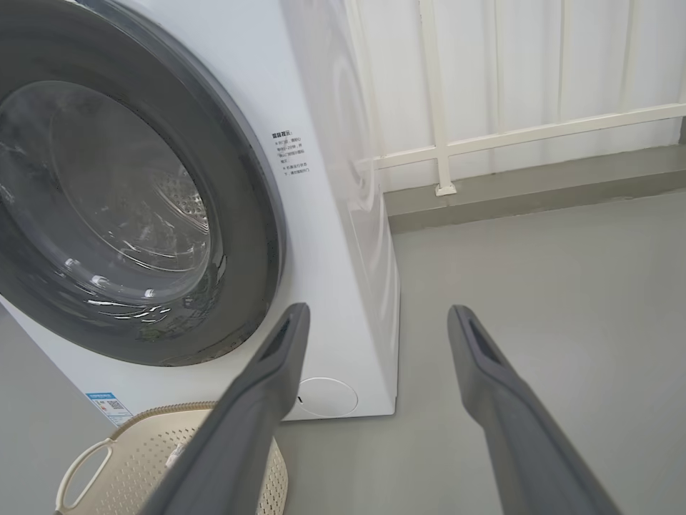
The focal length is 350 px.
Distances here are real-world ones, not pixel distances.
Q1. Please compute the straight-line distance between the point at x=91, y=79 and the point at x=271, y=34. Round it.
A1. 0.19 metres

Q2. Please compare the point at x=271, y=34 and the point at x=552, y=182 and say which is nearer to the camera.
A2. The point at x=271, y=34

Q3. In this image, is the point at x=91, y=79 over 0.7 metres away from the camera? Yes or no?
A3. No

Q4. Which is more close to camera, the point at x=490, y=72 or the point at x=535, y=330?
A4. The point at x=535, y=330

Q5. Estimate how far from the lens the point at x=608, y=200 is. Round it.
A5. 1.02 metres

Q6. In this picture, how far from the camera is the point at x=549, y=56? Round it.
A6. 0.98 metres

Q7. dist the point at x=490, y=72 to the point at x=552, y=182? Round it.
A7. 0.40 metres

